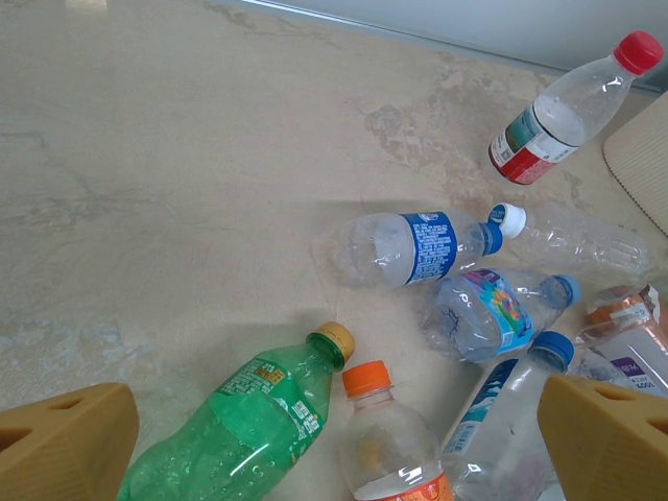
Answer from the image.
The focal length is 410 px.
Point (314, 45) is how far from the camera?
=> ~0.452 m
Point (145, 467) is how far from the camera?
=> ~0.205 m
Point (48, 434) is how far from the camera?
=> ~0.068 m
Point (71, 23) is how far from the camera?
=> ~0.352 m
Point (344, 445) is how far from the camera?
=> ~0.259 m
